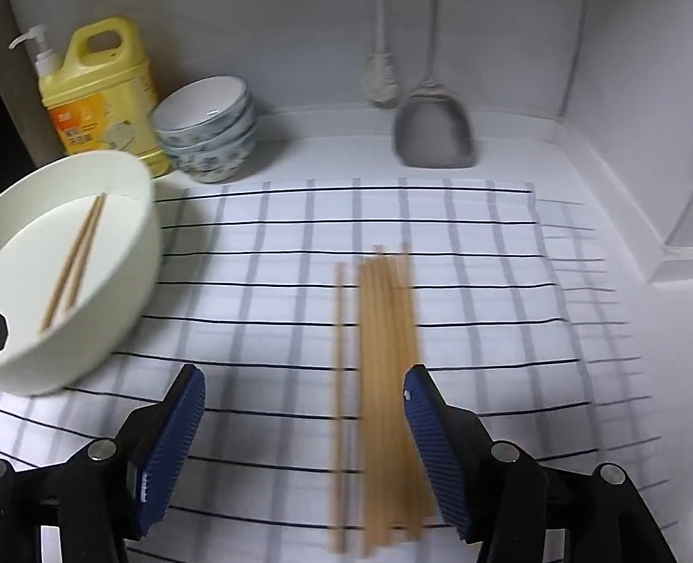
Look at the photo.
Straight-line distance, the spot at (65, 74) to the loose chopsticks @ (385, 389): 46.4 cm.
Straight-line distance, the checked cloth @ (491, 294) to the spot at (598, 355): 11.5 cm.
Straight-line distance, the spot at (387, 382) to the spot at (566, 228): 26.0 cm.
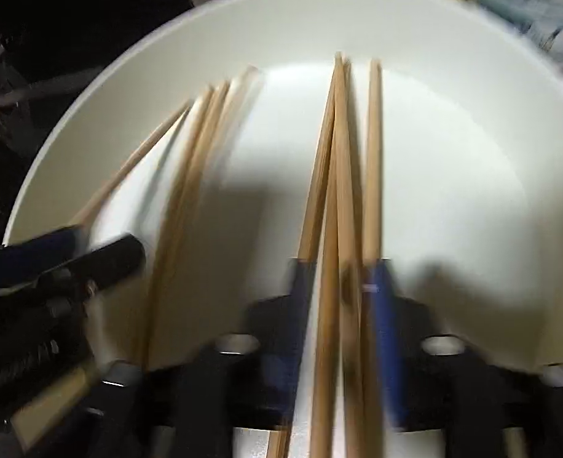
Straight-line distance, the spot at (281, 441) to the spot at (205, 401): 9.4 cm.
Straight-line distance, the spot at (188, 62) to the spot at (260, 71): 4.8 cm.
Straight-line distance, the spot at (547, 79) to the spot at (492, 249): 7.6 cm.
